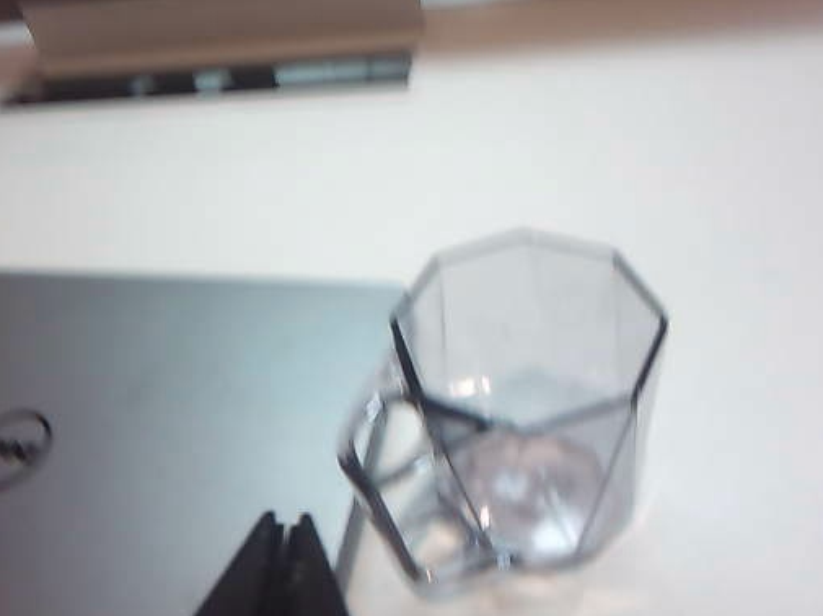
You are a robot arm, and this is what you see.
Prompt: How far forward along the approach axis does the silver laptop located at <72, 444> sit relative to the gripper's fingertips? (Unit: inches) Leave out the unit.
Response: 6.6

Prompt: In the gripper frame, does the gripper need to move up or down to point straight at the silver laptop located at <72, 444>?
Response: down

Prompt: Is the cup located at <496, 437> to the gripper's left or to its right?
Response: right

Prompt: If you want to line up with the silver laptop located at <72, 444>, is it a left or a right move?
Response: left

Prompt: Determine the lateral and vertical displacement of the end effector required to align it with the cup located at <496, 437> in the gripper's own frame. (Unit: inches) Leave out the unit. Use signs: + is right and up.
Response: 1.7, -2.5

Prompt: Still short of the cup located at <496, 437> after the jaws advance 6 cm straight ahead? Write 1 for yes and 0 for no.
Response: 1

